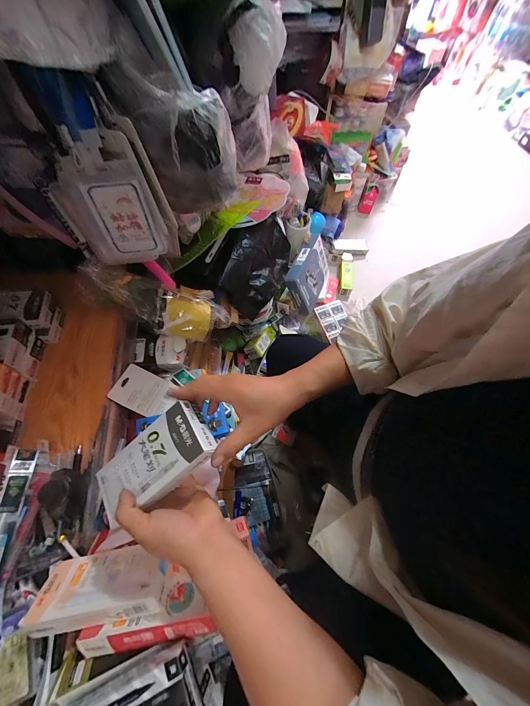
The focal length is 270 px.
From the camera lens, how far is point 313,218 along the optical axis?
102.4 centimetres

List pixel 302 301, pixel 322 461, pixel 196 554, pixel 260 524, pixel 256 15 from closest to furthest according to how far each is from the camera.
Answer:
pixel 196 554 < pixel 256 15 < pixel 260 524 < pixel 322 461 < pixel 302 301

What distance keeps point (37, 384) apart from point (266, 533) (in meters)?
0.59

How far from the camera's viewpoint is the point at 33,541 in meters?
0.37

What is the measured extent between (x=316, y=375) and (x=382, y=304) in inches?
5.26

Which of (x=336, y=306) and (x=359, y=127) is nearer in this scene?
(x=336, y=306)

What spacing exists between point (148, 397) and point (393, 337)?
1.443 feet

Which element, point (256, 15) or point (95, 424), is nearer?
point (256, 15)

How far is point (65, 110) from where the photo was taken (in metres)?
0.28

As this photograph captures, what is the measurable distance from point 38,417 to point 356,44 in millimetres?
1631

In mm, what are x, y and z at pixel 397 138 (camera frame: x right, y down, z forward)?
(659, -1068, 1324)

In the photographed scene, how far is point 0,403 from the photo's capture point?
1.321ft

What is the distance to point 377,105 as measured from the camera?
124.8 centimetres

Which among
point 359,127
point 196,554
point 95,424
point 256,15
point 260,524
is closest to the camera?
point 196,554

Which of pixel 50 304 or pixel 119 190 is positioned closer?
pixel 119 190

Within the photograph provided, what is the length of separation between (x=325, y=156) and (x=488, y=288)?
3.740 ft

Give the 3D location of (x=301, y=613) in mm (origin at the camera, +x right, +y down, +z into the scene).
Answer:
(36, 256, 261)

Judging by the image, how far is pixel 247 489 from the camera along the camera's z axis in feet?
2.19

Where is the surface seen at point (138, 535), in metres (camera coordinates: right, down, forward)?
(-0.127, 0.183, 0.267)

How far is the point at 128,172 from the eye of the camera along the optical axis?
0.33 metres

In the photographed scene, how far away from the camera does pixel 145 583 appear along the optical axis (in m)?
0.30

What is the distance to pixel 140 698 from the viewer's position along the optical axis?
0.825 feet

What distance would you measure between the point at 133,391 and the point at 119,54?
458 mm
